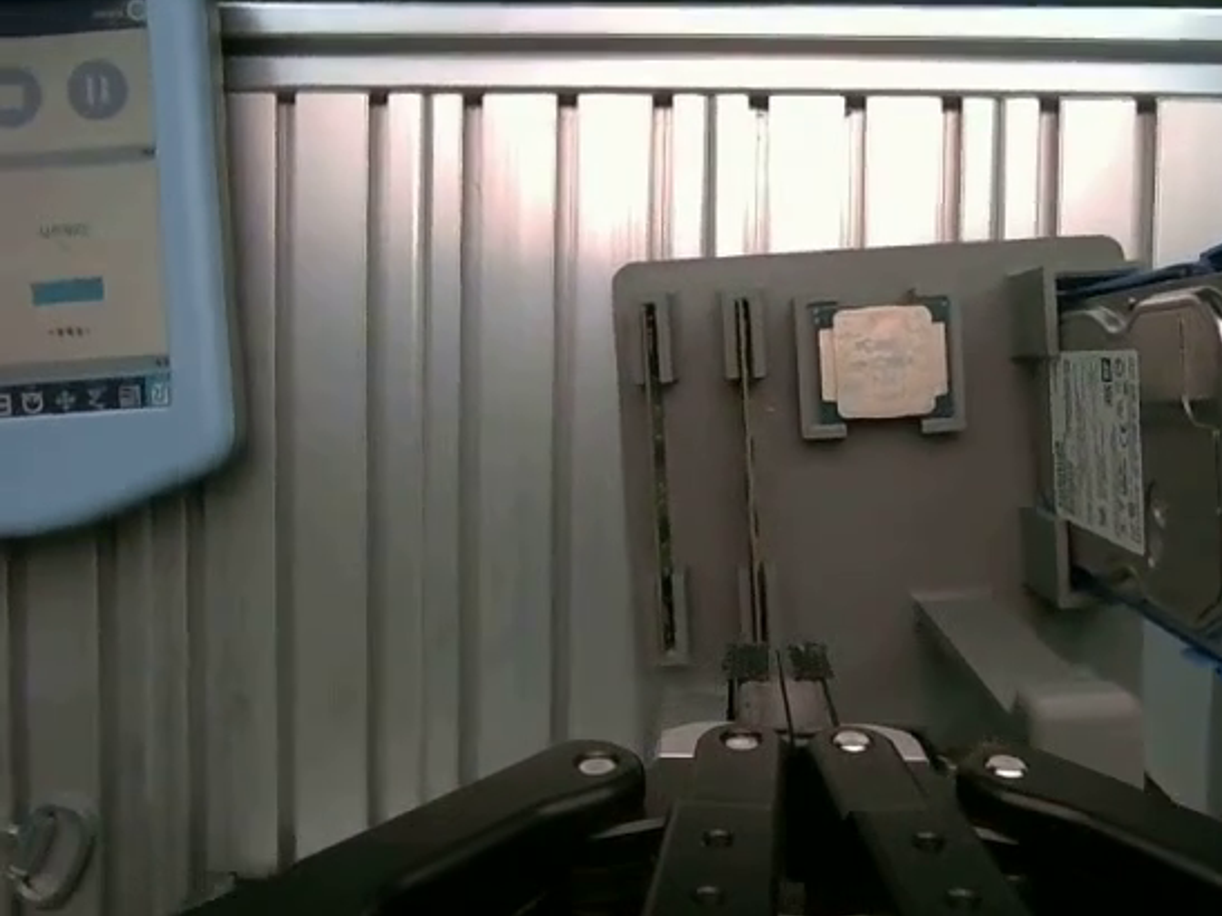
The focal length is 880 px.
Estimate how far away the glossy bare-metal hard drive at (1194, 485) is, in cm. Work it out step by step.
Physical size ≈ 10.3 cm
Endpoints: (1194, 644), (1196, 266)
Size in the image = √((1196 − 1194)² + (644 − 266)²) = 378 px
Depth = focal length × physical size / size in the image = 880 × 10.3 / 378 = 24.0 cm
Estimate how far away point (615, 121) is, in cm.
36.7
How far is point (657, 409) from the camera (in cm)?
35.6
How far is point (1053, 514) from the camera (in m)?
0.33
